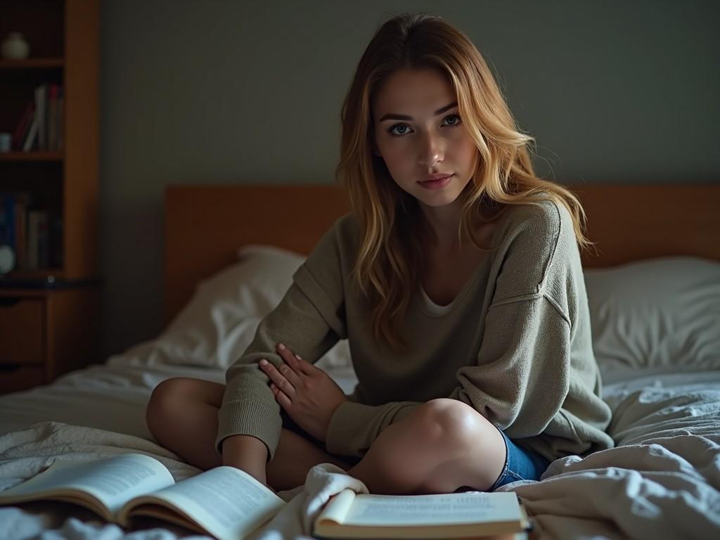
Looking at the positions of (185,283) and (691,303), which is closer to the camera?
(691,303)

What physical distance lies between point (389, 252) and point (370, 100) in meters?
0.28

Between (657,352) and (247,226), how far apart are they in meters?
1.43

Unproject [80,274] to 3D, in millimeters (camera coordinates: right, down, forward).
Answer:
(-1046, 17, 2697)

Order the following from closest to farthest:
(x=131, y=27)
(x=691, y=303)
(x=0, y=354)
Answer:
(x=691, y=303) < (x=0, y=354) < (x=131, y=27)

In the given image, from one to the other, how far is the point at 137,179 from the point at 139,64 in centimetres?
44

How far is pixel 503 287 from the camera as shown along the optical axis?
3.61 feet

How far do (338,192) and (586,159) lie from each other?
86 cm

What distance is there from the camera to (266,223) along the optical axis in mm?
2580

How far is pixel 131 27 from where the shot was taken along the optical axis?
110 inches

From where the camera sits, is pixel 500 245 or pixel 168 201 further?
pixel 168 201

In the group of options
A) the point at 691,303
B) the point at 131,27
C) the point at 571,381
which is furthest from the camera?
the point at 131,27

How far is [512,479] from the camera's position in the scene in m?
1.01

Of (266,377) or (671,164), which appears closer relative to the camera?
(266,377)

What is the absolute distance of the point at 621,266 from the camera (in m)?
2.24

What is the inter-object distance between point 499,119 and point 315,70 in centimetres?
155

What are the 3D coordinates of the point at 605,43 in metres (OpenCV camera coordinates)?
(0.83, -0.77, 2.45)

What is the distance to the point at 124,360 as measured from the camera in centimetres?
206

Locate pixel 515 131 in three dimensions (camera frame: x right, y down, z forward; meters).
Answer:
(0.27, -0.24, 1.26)

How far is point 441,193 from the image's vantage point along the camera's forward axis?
1208mm

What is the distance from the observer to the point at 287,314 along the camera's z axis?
51.5 inches

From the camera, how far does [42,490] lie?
2.64 ft

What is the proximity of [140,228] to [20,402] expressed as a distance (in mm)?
1318
